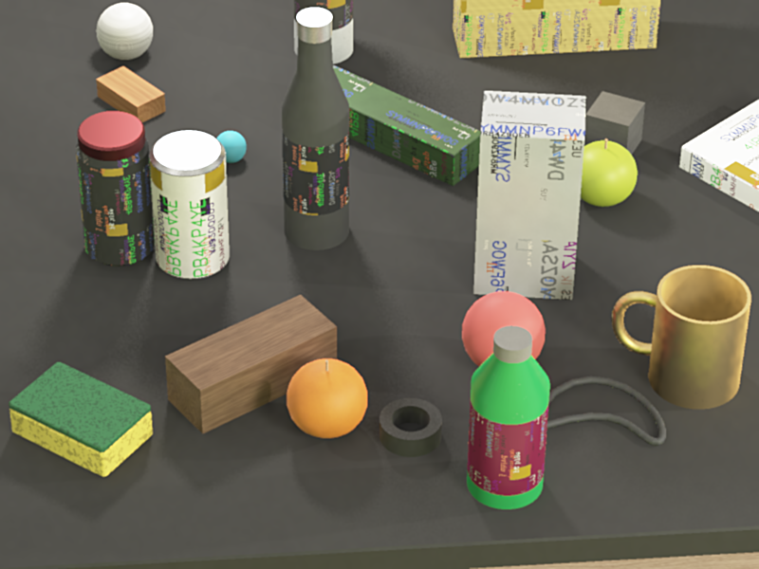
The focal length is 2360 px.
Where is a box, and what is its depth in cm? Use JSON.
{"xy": [528, 193], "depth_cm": 202.6}
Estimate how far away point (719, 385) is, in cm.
197.2
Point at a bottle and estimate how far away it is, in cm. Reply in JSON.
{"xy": [315, 141], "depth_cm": 207.3}
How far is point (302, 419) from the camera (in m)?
1.924
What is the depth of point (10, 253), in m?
2.142
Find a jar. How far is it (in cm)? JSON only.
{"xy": [115, 188], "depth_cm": 206.6}
